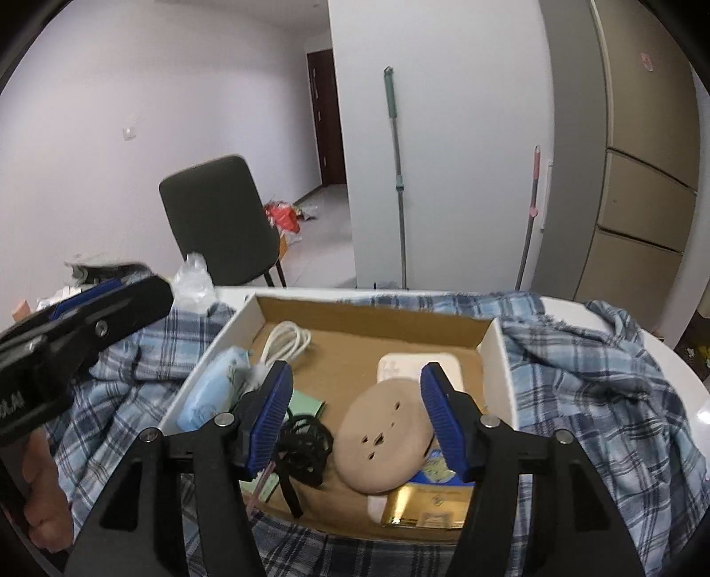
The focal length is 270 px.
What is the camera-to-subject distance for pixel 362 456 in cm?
14.4

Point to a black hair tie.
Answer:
(306, 448)

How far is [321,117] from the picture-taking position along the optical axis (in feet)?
10.68

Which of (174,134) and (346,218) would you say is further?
(346,218)

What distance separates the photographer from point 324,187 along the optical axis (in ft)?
12.57

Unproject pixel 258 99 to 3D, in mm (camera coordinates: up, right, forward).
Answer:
(1980, -962, 2093)

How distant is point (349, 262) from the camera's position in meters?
1.96

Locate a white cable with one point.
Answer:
(284, 340)

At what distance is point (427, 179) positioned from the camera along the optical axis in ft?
3.56

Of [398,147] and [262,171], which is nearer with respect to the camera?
[398,147]

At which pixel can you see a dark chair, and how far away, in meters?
(222,222), 0.875 meters

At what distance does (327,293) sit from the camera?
35.1 centimetres

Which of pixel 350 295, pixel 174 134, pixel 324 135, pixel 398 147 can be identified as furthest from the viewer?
pixel 324 135

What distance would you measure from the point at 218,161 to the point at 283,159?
2.34 m

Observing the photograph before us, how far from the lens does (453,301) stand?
1.017ft

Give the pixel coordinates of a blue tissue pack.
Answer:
[213,391]

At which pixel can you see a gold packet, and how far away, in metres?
[426, 504], 0.117 metres

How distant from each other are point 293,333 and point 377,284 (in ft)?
4.11

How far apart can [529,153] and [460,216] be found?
45.1 cm

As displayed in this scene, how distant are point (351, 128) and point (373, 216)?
1.433 ft

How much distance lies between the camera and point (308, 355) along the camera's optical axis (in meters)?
0.25

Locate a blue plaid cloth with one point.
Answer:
(590, 382)

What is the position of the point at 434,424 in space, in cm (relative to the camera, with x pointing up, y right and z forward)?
(-4.9, 3.1, 9.4)
